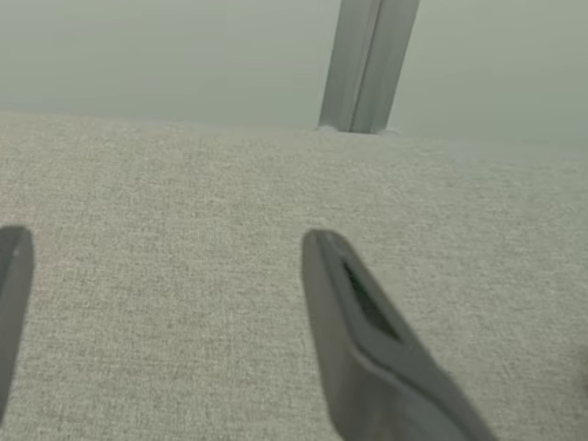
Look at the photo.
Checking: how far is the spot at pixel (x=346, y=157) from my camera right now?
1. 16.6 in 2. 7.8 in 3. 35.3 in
1. 16.6 in

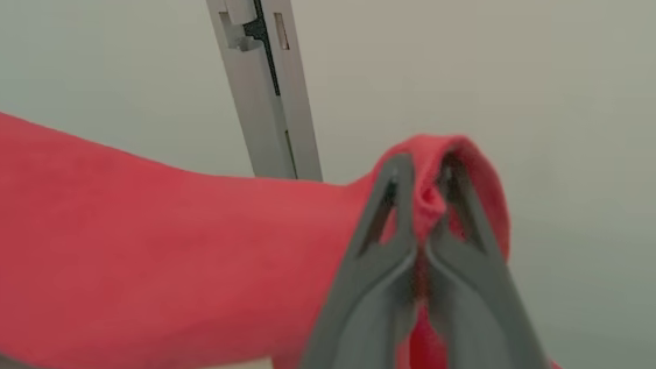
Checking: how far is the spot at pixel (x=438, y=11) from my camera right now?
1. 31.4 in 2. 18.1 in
2. 18.1 in

